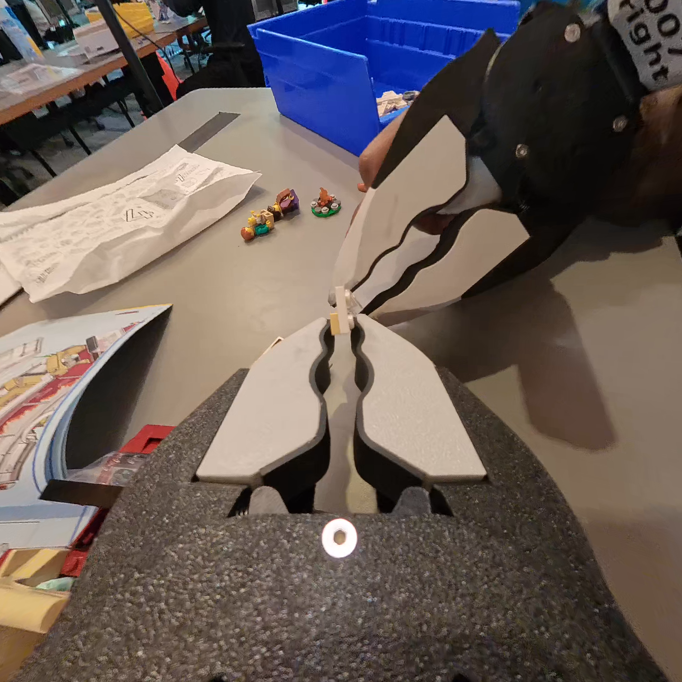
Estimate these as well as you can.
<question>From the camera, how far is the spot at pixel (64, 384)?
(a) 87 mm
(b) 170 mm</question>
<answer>(b) 170 mm</answer>
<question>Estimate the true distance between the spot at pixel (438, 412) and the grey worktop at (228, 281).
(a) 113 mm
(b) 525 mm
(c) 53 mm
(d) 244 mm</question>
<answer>(d) 244 mm</answer>
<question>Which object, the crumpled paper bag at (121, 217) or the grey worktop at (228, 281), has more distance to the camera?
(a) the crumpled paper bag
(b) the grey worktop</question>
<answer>(a) the crumpled paper bag</answer>
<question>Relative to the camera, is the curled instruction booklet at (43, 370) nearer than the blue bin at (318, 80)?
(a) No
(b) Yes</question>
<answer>(b) Yes</answer>
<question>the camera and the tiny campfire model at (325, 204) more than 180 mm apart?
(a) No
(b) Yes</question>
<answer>(b) Yes</answer>
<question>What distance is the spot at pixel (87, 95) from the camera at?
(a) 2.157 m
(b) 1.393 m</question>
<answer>(b) 1.393 m</answer>
